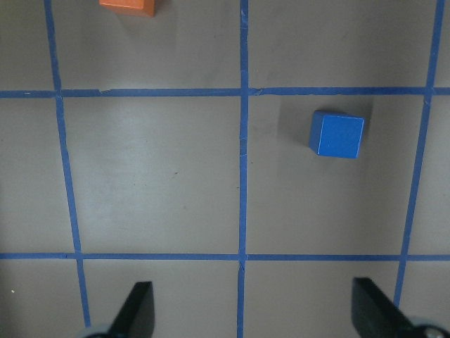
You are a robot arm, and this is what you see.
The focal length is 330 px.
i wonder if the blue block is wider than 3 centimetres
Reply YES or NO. YES
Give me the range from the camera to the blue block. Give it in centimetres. Approximately 38.7 centimetres
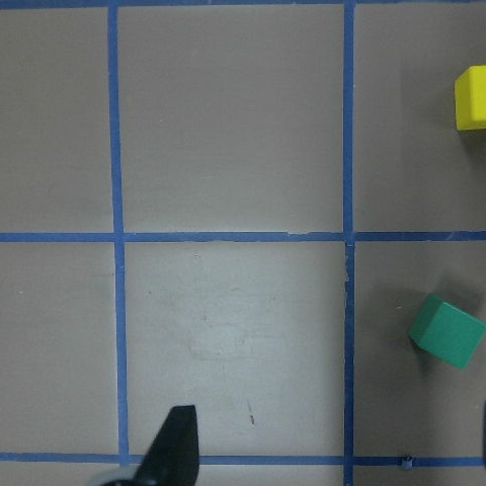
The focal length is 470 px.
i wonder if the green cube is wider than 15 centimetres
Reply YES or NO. NO
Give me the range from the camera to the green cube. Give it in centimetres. Approximately 43.6 centimetres
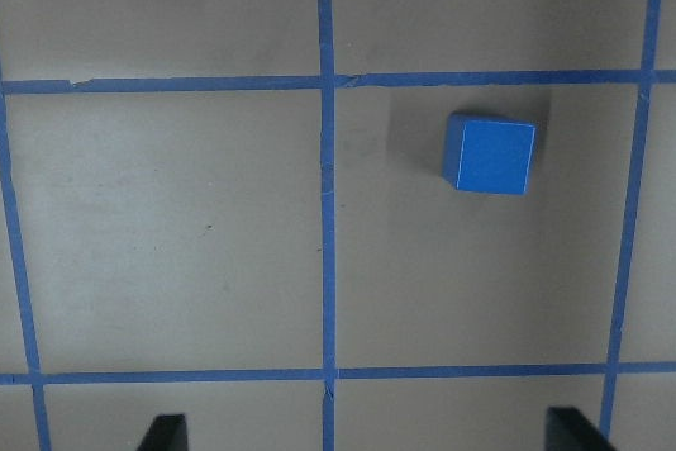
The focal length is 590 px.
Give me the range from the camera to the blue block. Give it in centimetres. Approximately 40.0 centimetres
